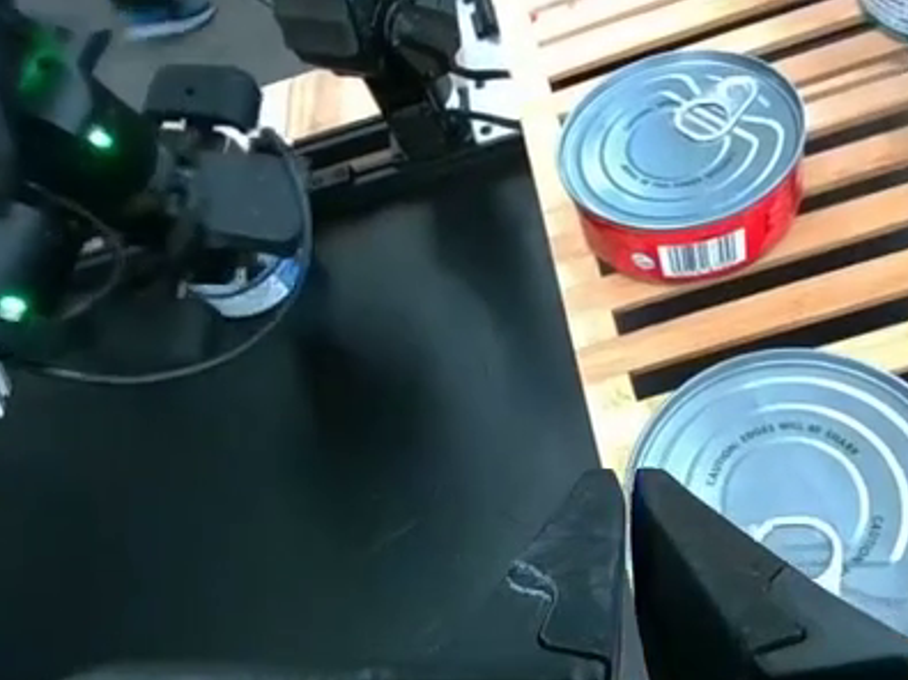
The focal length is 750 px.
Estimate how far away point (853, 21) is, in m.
0.312
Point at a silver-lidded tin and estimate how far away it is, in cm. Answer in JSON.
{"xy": [812, 490], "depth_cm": 19.0}
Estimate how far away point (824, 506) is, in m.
0.188
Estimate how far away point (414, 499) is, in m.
0.446
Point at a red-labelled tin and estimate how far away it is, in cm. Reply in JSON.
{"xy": [683, 159], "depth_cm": 25.7}
